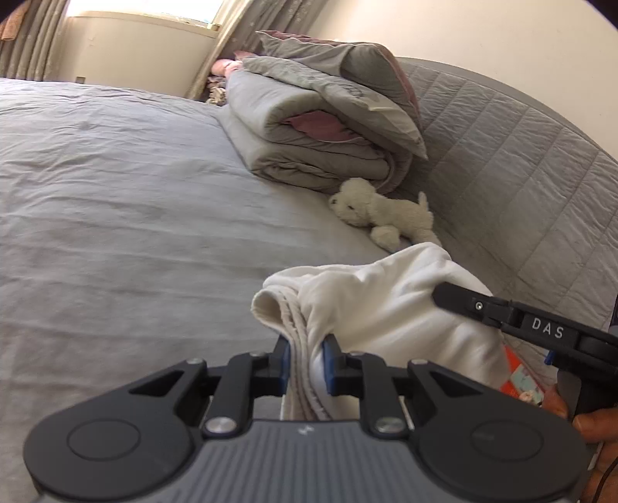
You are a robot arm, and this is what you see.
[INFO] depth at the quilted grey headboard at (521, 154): 63 cm
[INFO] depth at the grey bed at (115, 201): 36 cm
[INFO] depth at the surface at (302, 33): 180 cm
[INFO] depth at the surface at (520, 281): 59 cm
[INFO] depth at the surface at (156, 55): 152 cm
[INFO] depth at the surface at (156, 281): 30 cm
